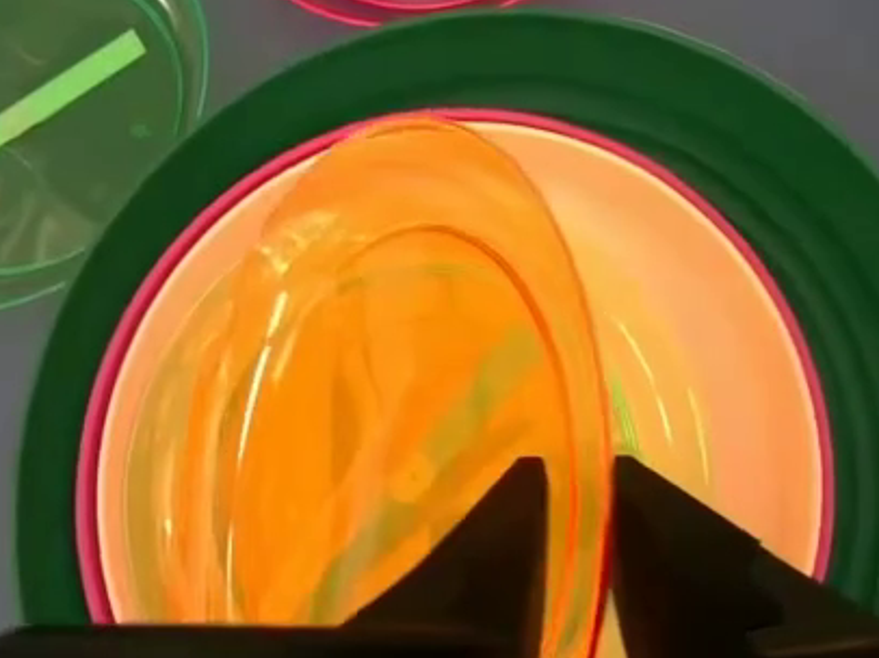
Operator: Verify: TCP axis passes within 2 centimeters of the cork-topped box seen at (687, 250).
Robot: Not in the image
Operator: Can the camera see the pink plate right now?
Robot: Yep
